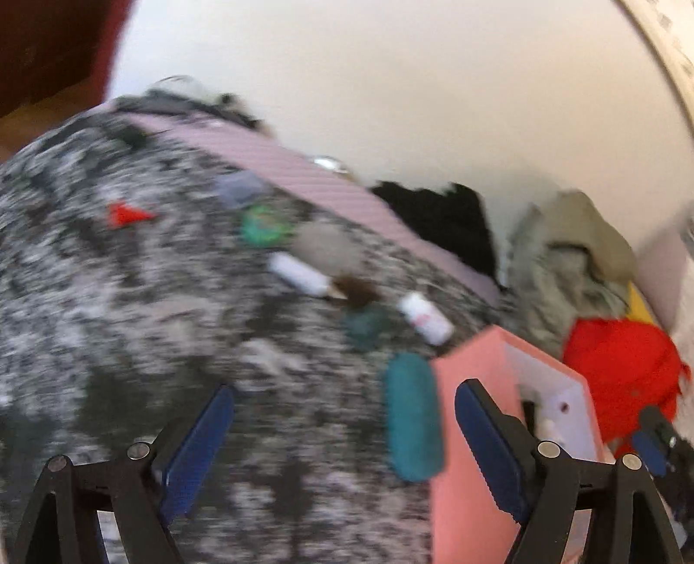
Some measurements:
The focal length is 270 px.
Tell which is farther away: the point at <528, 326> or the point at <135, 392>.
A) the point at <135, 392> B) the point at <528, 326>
B

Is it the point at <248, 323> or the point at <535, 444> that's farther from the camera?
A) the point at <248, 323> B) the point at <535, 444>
A

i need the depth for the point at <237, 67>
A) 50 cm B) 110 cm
A

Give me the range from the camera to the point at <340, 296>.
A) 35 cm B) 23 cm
A

